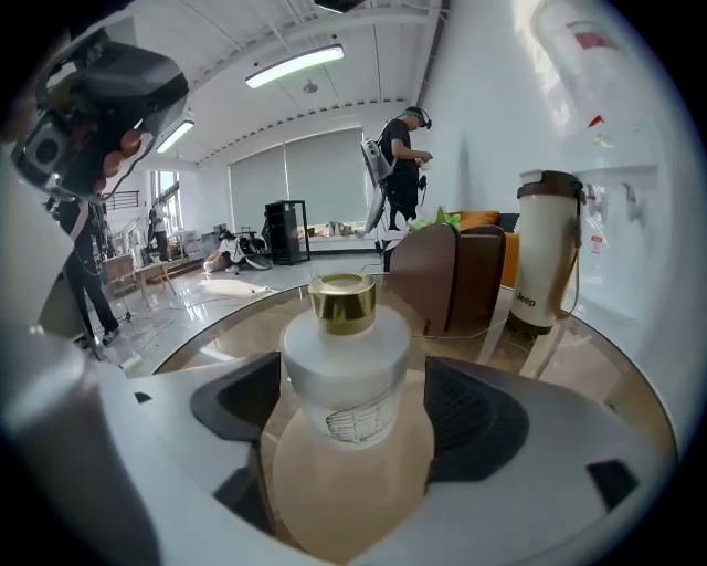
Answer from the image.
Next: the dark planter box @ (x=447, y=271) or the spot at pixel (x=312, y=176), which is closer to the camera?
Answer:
the dark planter box @ (x=447, y=271)
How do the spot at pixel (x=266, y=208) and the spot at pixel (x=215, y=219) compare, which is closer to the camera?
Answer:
the spot at pixel (x=266, y=208)
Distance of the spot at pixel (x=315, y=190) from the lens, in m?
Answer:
3.13 m
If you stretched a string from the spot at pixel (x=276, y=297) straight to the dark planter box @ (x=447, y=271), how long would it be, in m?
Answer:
0.30 m
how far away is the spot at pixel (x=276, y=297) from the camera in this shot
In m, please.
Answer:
0.31 m
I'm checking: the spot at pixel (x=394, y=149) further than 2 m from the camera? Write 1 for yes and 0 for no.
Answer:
0
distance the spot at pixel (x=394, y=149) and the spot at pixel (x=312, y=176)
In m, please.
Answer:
2.50 m
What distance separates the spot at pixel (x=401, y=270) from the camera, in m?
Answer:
0.25 m
